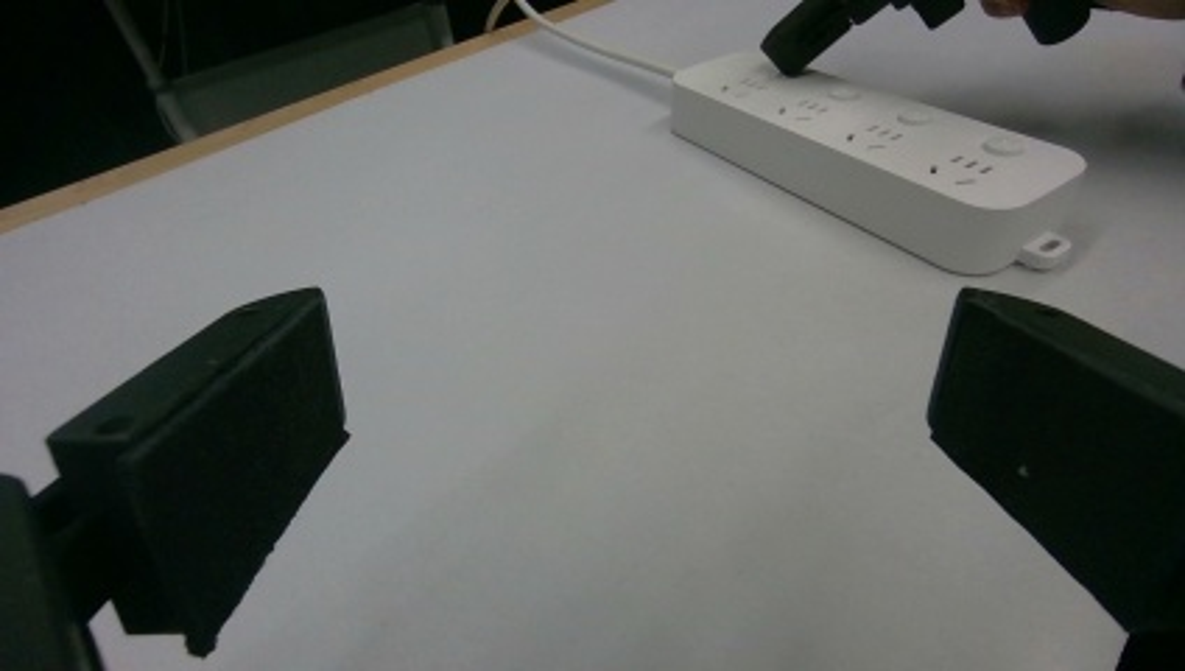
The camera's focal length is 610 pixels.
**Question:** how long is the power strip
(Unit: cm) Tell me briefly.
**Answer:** 20cm end to end.

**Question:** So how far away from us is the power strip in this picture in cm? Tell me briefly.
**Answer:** I'd estimate 26cm.

